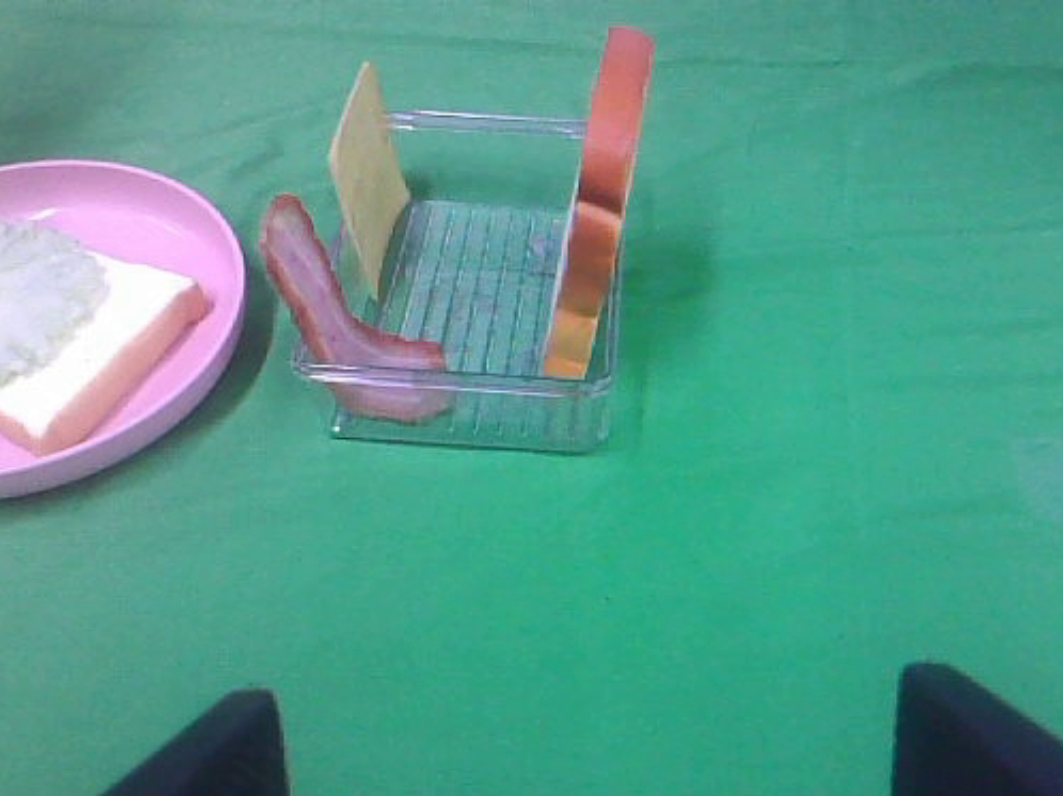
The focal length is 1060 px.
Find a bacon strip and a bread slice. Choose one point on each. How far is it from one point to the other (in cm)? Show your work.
Bacon strip: pixel (340, 340), depth ≈ 45.4 cm
Bread slice: pixel (54, 404), depth ≈ 44.5 cm
Difference across the image ≈ 11.9 cm
Depth difference = 45.4 - 44.5 = 0.9 cm
Straight-line distance = √(difference across the image² + depth difference²) = √(11.9² + 0.9²) = 11.9 cm
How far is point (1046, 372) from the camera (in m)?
0.501
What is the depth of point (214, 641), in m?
0.402
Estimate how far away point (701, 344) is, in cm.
50.9
